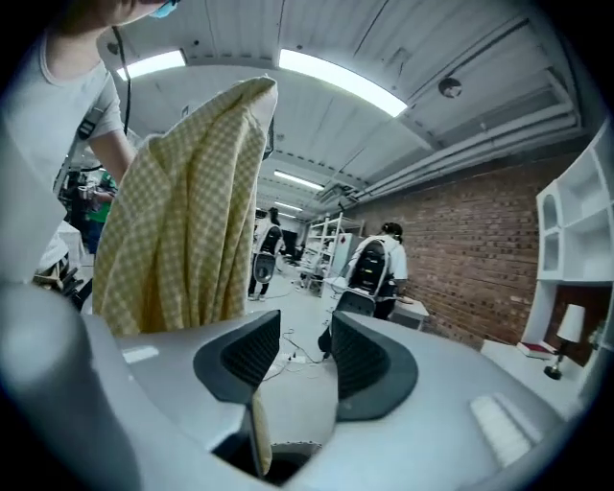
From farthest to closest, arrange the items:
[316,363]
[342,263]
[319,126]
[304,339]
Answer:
1. [342,263]
2. [319,126]
3. [304,339]
4. [316,363]

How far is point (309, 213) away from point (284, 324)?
411.9 centimetres

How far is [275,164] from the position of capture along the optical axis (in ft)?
11.046

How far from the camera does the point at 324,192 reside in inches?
168.25

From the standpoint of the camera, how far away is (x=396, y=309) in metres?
1.224

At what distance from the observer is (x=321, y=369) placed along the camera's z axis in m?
1.050

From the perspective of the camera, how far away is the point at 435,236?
60.66 inches

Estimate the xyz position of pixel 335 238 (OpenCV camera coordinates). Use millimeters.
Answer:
(658, 10, 3135)

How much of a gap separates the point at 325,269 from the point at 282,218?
315.5 cm

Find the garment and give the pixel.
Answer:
(182, 222)

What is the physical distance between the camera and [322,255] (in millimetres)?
3861

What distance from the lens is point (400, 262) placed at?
3.473 ft

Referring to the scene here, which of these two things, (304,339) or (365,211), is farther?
(365,211)

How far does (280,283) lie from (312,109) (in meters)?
3.376

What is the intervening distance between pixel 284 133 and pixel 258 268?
230.4 centimetres

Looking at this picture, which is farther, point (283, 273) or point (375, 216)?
point (283, 273)

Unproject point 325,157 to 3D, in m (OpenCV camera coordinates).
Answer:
(0.416, -1.621, 2.720)

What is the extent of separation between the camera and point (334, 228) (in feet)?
13.510
